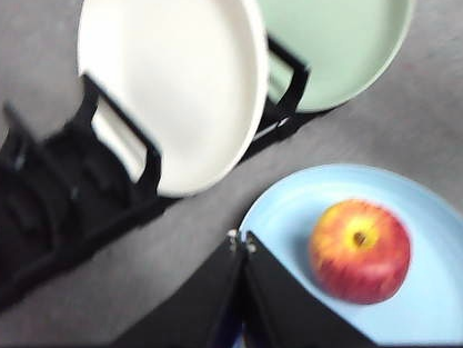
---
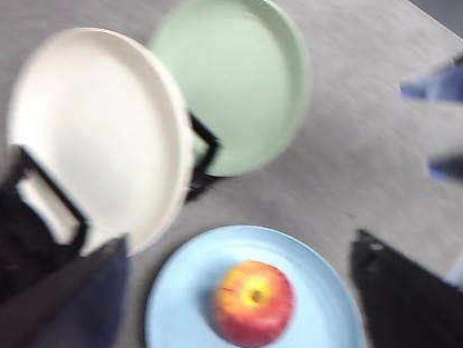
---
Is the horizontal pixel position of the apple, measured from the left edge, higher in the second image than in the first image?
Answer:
no
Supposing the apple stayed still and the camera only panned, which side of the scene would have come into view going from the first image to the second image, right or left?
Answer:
right
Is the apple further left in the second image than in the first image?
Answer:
yes
